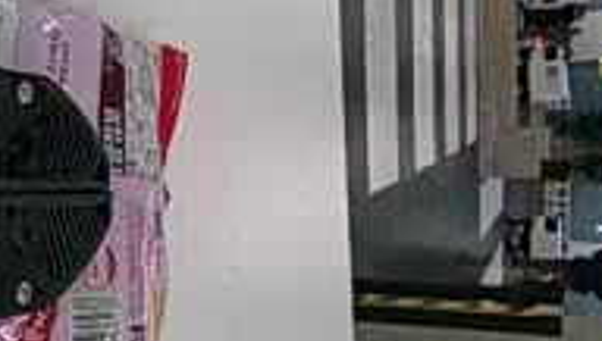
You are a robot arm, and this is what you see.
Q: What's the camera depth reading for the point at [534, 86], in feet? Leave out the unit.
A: 28.8
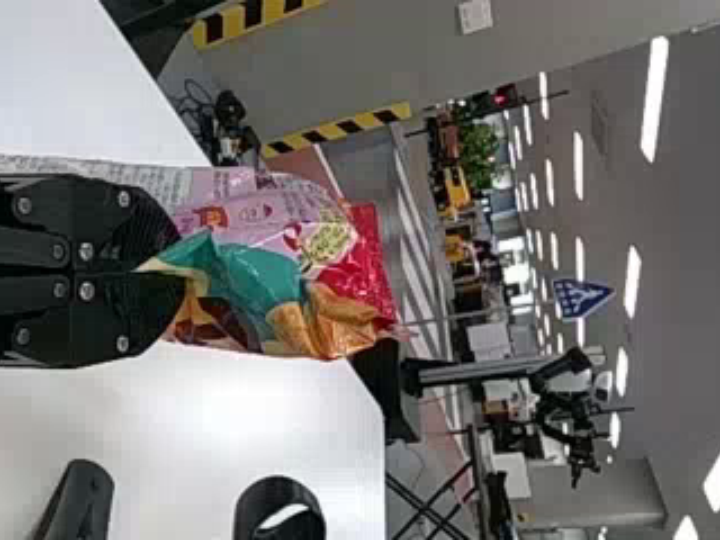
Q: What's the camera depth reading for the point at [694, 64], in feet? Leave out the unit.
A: 12.6
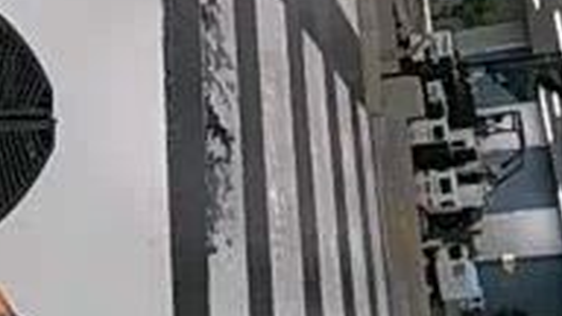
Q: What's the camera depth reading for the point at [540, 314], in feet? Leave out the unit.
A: 46.4
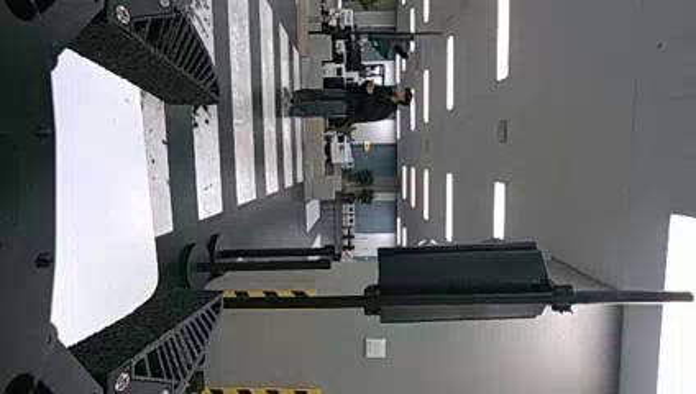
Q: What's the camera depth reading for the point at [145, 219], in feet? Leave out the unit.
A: 1.9
